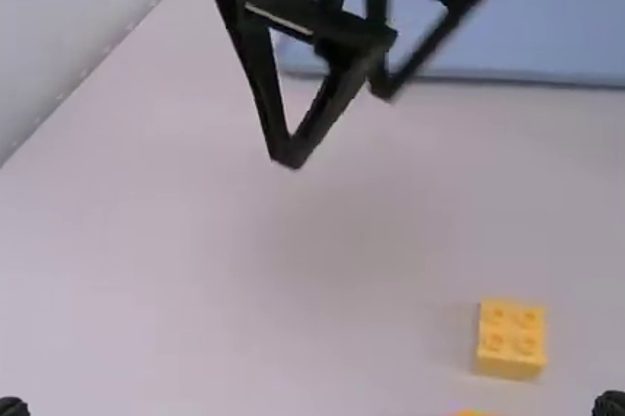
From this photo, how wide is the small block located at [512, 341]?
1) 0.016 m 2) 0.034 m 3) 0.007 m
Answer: 2
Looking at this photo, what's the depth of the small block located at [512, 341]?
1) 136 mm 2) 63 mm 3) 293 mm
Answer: 3
